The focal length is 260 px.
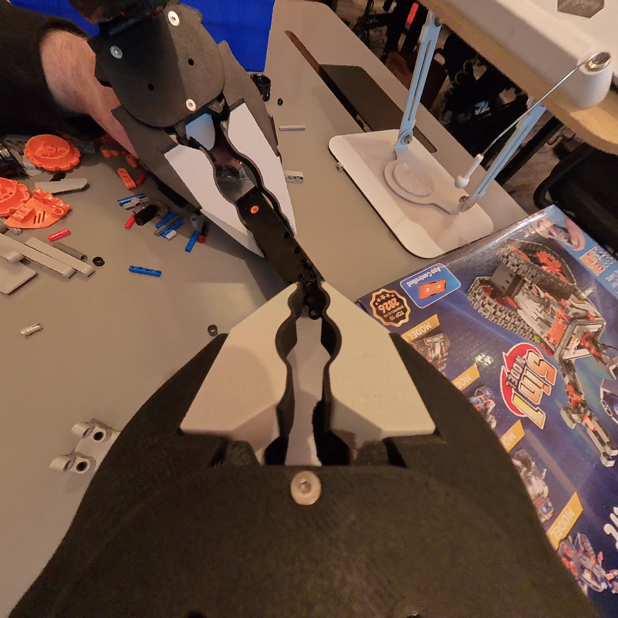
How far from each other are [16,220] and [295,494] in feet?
1.01

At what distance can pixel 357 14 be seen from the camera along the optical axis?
272.9 centimetres

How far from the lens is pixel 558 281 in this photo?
0.25 m

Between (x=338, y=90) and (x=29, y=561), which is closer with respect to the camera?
(x=29, y=561)

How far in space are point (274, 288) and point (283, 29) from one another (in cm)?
58.0

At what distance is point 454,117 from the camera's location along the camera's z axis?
1966 millimetres

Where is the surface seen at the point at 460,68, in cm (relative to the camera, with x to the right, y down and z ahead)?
(101.0, -161.0, 173.3)

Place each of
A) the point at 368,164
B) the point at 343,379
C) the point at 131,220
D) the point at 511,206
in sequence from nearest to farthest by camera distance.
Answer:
1. the point at 343,379
2. the point at 131,220
3. the point at 368,164
4. the point at 511,206

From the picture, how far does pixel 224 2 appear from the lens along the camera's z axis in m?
0.33

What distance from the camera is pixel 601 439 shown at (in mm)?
180

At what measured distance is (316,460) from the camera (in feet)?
0.62

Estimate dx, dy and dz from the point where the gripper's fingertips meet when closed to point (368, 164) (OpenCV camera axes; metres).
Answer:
(0.083, -0.187, 0.209)

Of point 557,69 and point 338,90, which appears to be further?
point 338,90

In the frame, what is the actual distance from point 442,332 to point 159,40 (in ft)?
0.87

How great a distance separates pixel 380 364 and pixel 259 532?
0.174ft

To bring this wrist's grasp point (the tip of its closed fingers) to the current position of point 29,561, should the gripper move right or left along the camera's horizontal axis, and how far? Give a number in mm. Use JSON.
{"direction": "left", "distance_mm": 149}

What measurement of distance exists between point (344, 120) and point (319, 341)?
371 millimetres

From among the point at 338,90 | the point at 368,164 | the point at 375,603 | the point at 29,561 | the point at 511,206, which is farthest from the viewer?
the point at 338,90

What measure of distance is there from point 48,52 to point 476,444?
34.9cm

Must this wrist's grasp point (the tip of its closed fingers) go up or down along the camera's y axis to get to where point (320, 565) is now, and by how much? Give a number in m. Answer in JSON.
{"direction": "down", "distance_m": 0.055}

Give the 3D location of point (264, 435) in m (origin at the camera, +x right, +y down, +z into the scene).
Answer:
(-0.012, 0.034, 0.070)

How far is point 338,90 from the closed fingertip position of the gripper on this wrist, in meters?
0.47

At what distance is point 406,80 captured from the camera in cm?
173.1

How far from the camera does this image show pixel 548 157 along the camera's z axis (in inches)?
88.28

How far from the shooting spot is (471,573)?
40 millimetres

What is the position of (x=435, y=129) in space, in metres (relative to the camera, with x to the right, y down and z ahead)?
(0.222, -0.317, 0.457)

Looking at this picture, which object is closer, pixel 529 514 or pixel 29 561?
pixel 529 514
